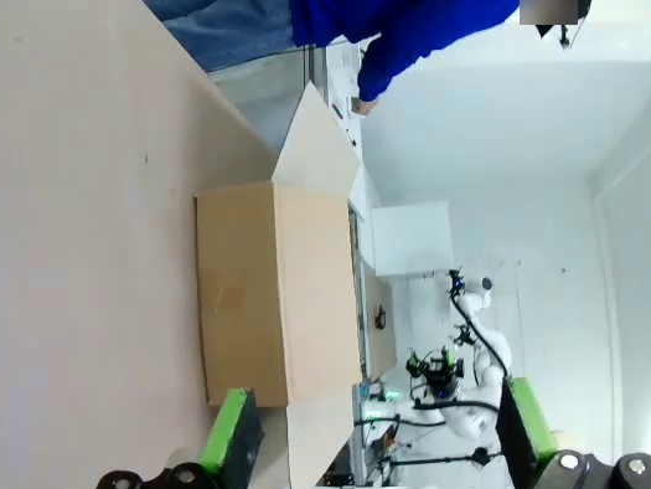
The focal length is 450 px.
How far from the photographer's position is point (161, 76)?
457mm

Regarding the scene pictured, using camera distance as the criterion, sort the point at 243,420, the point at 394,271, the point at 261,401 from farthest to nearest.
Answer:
the point at 394,271
the point at 261,401
the point at 243,420

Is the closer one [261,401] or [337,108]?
[261,401]

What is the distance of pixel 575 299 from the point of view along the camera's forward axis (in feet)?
10.31

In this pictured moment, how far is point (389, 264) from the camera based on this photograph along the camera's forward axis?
2.43 meters

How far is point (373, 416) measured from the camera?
193.5cm

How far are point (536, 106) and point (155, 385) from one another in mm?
2489

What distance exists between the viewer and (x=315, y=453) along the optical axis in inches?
21.80

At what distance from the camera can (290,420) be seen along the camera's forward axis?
0.47 m

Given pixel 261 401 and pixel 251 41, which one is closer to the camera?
pixel 261 401

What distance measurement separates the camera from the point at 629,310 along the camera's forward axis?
9.107 feet

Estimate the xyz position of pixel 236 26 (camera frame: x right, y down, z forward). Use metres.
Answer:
(-0.250, -0.599, 1.127)

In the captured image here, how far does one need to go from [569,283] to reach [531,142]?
123.2 cm

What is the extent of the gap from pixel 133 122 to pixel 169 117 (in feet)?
0.23

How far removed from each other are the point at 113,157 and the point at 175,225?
0.384 ft

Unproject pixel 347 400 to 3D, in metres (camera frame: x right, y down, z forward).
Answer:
(0.038, 0.272, 0.755)

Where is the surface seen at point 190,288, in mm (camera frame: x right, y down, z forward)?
(-152, 49, 490)

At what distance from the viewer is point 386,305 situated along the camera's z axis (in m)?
2.75

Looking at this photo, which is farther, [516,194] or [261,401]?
[516,194]

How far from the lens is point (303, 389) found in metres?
0.49

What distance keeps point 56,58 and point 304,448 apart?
492mm

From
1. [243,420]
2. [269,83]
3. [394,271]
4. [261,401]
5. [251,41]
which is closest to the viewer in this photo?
[243,420]

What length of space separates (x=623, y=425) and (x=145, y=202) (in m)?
3.73
